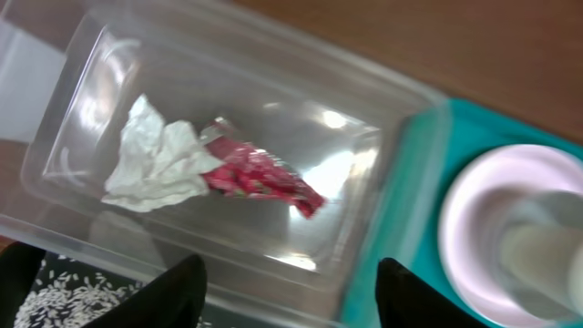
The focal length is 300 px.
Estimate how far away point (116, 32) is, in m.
0.28
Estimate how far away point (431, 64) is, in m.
0.32
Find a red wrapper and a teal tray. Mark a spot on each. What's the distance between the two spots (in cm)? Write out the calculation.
Red wrapper: at (253, 177), depth ≈ 26.4 cm
Teal tray: at (485, 130), depth ≈ 31.9 cm
Offset in the image plane ≈ 24.8 cm
Depth offset = 31.9 − 26.4 = 5.5 cm
Straight-line distance = √(offset in the image plane² + depth offset²) = √(24.8² + 5.5²) = 25.4 cm
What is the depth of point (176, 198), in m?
0.27
